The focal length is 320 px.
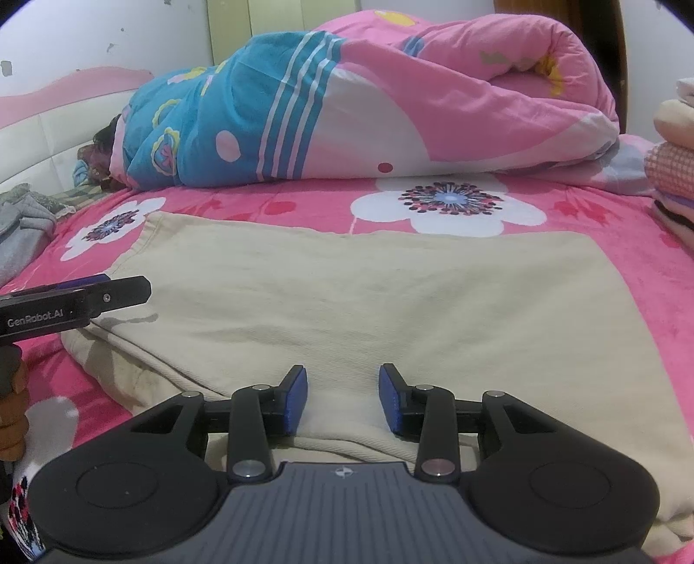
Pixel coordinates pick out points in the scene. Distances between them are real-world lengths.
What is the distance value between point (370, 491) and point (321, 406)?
7.4cm

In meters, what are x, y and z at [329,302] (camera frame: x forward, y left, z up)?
(0.172, 0.007, -0.003)

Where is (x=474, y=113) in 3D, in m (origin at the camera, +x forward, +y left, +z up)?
(0.354, -0.173, 0.242)

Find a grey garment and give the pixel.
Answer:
(21, 235)

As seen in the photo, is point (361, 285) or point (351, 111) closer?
point (361, 285)

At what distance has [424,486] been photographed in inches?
2.05

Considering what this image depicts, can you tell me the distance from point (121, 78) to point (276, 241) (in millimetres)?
1625

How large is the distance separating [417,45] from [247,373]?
61.4 cm

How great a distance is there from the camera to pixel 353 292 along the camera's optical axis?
0.576 feet

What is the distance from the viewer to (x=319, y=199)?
0.442 metres

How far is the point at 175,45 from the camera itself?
1.379 m

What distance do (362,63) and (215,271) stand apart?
1.128 feet

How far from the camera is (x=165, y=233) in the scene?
0.299 m

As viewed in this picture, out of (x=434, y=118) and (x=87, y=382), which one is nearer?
(x=87, y=382)

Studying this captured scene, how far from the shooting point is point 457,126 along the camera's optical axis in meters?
0.371

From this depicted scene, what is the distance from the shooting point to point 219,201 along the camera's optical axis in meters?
0.502

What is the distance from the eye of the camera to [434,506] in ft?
0.151

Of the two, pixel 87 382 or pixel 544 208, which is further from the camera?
pixel 544 208
